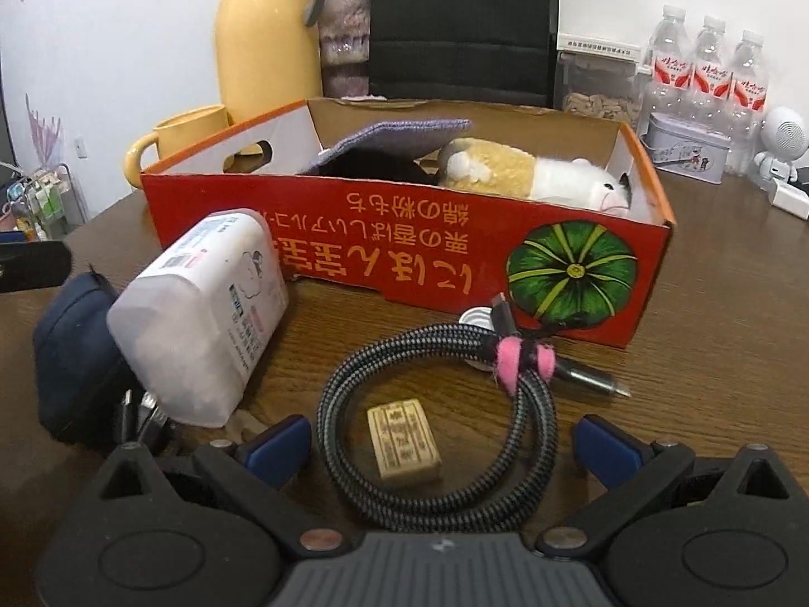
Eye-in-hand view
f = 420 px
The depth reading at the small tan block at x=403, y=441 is 144 mm.
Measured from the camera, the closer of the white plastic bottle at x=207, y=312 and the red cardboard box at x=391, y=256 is the white plastic bottle.
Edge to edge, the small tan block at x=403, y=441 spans 22 mm.
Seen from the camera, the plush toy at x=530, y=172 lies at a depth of 229 mm.
